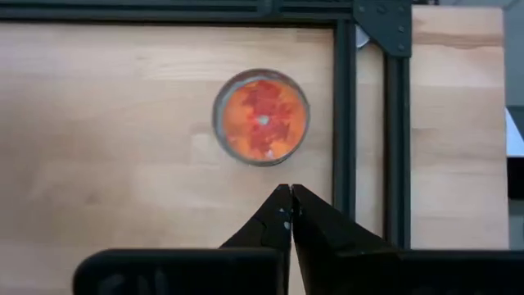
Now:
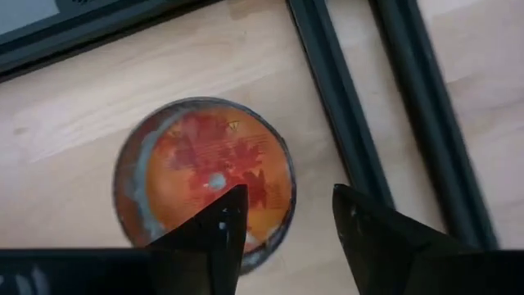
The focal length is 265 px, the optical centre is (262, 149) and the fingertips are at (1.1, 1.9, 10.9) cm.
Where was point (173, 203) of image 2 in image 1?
[235, 122]
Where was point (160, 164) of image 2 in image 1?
[235, 100]
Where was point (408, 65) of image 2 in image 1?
[391, 106]
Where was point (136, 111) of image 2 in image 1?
[214, 73]
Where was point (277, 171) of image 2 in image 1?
[297, 125]
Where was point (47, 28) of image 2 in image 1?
[188, 6]
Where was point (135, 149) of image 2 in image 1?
[228, 86]
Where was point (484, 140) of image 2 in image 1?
[423, 171]
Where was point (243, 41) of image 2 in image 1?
[297, 56]
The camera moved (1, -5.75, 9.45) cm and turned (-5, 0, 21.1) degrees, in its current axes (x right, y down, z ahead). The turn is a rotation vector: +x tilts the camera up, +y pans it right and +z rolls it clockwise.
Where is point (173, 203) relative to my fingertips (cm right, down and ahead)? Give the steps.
Match in image 1: (235, 122)
Lens distortion: small
With the camera's turn undone = (235, 122) rotated by (5, 0, -21.1) degrees = (222, 111)
Shift in y = 111 - 203 = -92 px
Pixels from centre = 111 - 149 = -38 px
Depth = (focal length × move down - pixels from centre × move ahead) / shift = (265 × (-5.75) - (-38) × 9.45) / (-92) = (-1523.75 - (-359.1)) / (-92) = -1164.65 / (-92) = 12.7 cm
Right of the camera = (x - centre x) × depth / focal length = (173 - 262) × 12.7 / 265 = -4.3 cm
Down from the camera = (y - centre y) × depth / focal length = (203 - 149) × 12.7 / 265 = 2.6 cm
Offset = (right, down, depth) - fingertips = (-4.3, 2.6, 12.7) - (1.1, 1.9, 10.9) = (-5.4, 0.7, 1.8) cm
Would closing now pinch that exact spot? no
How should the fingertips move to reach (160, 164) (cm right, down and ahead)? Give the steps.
Match in image 1: (235, 100)
Lens distortion: small
With the camera's turn undone = (235, 100) rotated by (5, 0, -21.1) degrees = (214, 90)
Shift in y = 90 - 164 = -74 px
Pixels from centre = 90 - 149 = -59 px
Depth = (focal length × move down - pixels from centre × move ahead) / shift = (265 × (-5.75) - (-59) × 9.45) / (-74) = (-1523.75 - (-557.55)) / (-74) = -966.2 / (-74) = 13.1 cm
Right of the camera = (x - centre x) × depth / focal length = (160 - 262) × 13.1 / 265 = -5.0 cm
Down from the camera = (y - centre y) × depth / focal length = (164 - 149) × 13.1 / 265 = 0.7 cm
Offset = (right, down, depth) - fingertips = (-5.0, 0.7, 13.1) - (1.1, 1.9, 10.9) = (-6.1, -1.2, 2.2) cm
Would closing now pinch that exact spot? no
